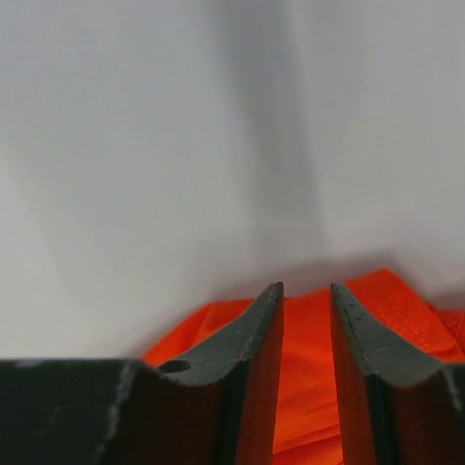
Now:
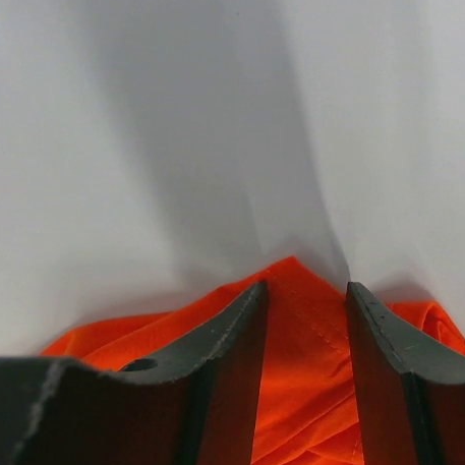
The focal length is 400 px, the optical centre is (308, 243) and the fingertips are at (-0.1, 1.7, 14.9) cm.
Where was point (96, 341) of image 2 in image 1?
[222, 315]
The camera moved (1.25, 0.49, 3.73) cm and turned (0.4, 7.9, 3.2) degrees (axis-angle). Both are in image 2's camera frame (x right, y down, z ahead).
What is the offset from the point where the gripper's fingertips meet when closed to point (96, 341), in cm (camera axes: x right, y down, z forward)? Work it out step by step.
In image 1: (222, 315)
Lens distortion: small
Without the rotation = (222, 315) rotated by (-0.4, -7.9, -3.2) degrees = (167, 327)
Parallax in x = 167 − 96 = 71 px
Pixels from centre = 167 − 308 = -141 px
Depth = (focal length × move right − pixels from centre × move ahead) / parallax = (400 × 1.25 − (-141) × 3.73) / 71 = (500 − (-525.93)) / 71 = 1025.93 / 71 = 14.4 cm
Right of the camera = (x − centre x) × depth / focal length = (96 − 308) × 14.4 / 400 = -7.6 cm
Down from the camera = (y − centre y) × depth / focal length = (341 − 243) × 14.4 / 400 = 3.5 cm
From the fingertips = (right, down, depth) − fingertips = (-7.6, 3.5, 14.4) − (-0.1, 1.7, 14.9) = (-7.5, 1.8, -0.5) cm
Between the fingers? no
